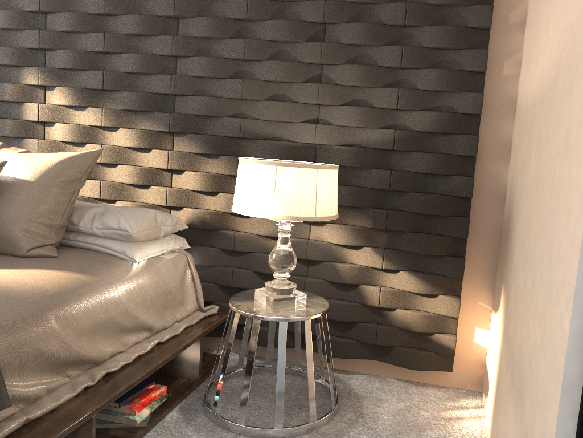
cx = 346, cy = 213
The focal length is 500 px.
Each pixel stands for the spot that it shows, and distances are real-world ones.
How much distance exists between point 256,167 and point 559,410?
1.37m

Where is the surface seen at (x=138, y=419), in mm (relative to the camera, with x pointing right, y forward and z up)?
(-815, 1956, -801)

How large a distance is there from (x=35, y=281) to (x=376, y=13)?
187cm

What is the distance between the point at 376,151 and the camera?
2.50 meters

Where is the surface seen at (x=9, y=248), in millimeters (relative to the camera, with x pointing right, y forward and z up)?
(-1386, 2059, -141)

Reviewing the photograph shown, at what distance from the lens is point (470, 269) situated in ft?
8.32

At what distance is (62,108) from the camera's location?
2.80m

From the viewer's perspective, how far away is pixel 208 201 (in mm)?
2704

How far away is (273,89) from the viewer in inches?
101

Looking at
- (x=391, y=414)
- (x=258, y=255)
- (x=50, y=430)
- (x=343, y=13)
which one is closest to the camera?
(x=50, y=430)

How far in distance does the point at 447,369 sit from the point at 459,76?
4.78 feet

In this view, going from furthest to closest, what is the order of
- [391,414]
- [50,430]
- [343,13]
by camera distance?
[343,13]
[391,414]
[50,430]

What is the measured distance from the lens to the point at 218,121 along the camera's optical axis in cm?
264

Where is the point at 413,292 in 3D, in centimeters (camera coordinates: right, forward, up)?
(34, 251, -39)

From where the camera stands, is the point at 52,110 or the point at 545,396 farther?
the point at 52,110

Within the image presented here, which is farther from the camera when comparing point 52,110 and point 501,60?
point 52,110

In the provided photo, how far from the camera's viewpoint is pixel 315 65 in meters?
2.53

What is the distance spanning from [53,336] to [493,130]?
204cm

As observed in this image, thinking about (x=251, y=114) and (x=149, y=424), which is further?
(x=251, y=114)

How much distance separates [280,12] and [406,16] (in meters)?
0.64

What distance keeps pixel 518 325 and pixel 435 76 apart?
1.26m

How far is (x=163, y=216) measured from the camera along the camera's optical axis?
255 cm

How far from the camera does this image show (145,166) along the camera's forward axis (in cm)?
275
